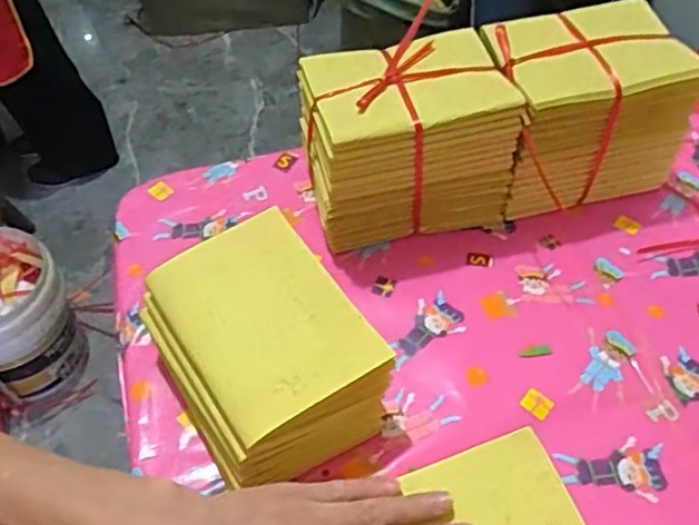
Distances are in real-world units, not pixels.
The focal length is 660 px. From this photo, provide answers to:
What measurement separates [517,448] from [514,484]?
0.022 m

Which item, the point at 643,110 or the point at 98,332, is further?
the point at 98,332

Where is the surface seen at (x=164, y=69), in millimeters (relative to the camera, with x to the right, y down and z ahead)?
(-551, -574, 1970)

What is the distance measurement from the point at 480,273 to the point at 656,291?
0.488 feet

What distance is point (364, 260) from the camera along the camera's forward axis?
0.594 metres

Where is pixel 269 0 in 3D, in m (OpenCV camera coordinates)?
(-0.244, -0.804, 2.032)

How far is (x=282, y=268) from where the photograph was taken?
471 mm

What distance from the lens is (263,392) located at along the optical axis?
1.359ft

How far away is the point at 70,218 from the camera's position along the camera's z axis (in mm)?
1623

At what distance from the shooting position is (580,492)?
46.0 cm

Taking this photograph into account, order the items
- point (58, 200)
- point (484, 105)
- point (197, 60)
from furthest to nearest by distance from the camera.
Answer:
point (197, 60) → point (58, 200) → point (484, 105)

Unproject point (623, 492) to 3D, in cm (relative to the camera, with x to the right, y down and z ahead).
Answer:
(19.0, 15.9, 45.9)

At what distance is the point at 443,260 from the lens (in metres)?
0.585

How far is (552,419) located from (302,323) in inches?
8.01

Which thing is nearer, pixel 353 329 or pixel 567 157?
pixel 353 329

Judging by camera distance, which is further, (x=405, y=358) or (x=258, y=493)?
(x=405, y=358)

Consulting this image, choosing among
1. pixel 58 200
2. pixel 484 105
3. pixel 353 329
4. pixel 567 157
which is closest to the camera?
pixel 353 329

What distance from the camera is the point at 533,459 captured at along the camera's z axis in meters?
0.396

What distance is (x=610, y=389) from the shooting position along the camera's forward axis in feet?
1.659

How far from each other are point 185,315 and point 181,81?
5.296 feet

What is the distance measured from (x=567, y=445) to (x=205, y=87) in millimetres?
1663

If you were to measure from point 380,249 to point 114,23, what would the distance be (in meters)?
1.811

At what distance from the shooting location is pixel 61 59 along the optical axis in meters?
1.604
